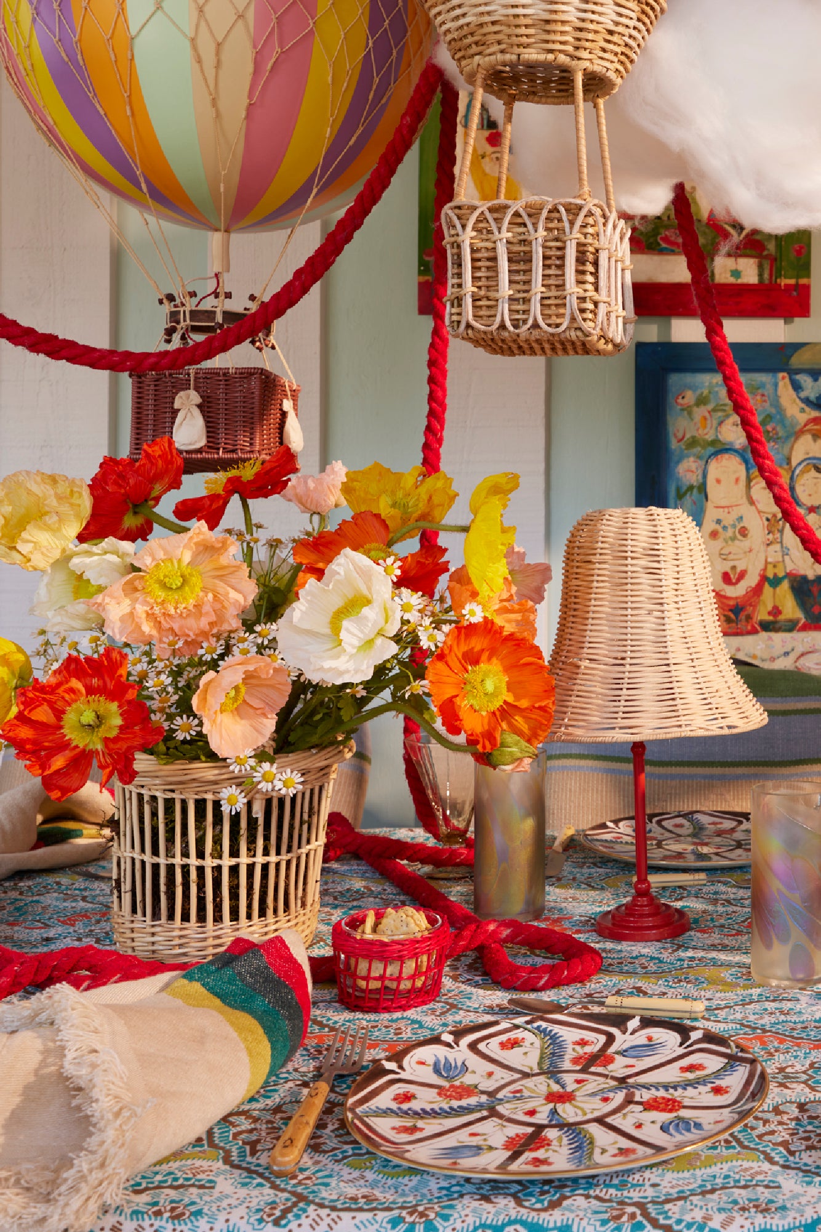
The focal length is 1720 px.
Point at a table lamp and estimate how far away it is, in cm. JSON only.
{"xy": [644, 663], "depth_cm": 138.6}
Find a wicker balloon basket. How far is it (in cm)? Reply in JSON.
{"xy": [538, 259], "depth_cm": 146.6}
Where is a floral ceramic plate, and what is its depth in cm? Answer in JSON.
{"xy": [555, 1096], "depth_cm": 110.1}
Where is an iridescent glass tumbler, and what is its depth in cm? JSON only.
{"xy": [508, 842], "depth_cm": 143.8}
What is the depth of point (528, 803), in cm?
143.1
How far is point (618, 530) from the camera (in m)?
1.425
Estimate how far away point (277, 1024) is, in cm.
112.7
